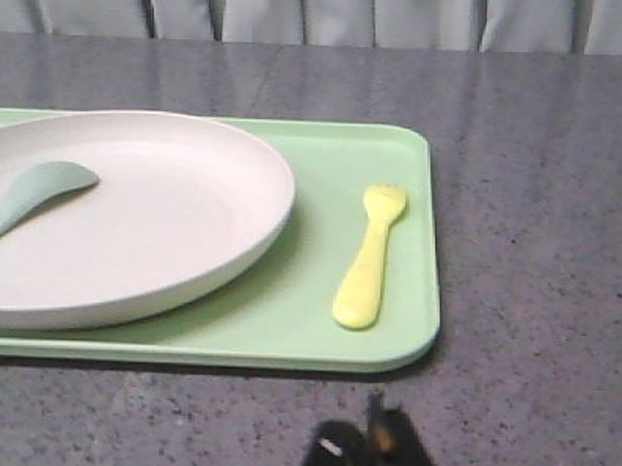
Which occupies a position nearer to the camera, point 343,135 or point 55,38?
point 343,135

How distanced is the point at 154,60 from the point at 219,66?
0.063m

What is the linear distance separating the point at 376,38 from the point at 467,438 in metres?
0.532

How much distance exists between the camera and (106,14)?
2.550ft

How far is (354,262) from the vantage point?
1.349 feet

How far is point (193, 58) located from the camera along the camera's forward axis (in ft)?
2.388

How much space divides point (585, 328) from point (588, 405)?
0.183ft

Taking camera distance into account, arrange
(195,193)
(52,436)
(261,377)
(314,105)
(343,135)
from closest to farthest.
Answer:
(52,436) → (261,377) → (195,193) → (343,135) → (314,105)

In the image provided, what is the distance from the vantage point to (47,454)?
30.6 centimetres

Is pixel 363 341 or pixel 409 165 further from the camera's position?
pixel 409 165

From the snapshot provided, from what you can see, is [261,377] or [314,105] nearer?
[261,377]

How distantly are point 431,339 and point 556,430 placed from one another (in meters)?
0.066

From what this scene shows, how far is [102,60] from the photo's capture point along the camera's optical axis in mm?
718

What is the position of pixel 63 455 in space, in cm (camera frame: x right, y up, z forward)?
(-9.6, -8.7, 30.5)

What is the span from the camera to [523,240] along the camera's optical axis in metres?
0.440

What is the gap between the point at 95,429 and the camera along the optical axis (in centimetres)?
31.8

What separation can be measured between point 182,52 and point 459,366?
49.4cm

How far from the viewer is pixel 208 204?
18.63 inches

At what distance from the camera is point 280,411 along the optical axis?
32.4 centimetres

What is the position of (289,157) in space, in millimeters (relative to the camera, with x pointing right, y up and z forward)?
(-14, 52, 536)

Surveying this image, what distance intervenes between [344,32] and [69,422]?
1.756 feet

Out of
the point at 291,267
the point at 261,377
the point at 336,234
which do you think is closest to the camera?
the point at 261,377

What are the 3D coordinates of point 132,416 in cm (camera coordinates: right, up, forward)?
(-7.4, -7.6, 32.4)
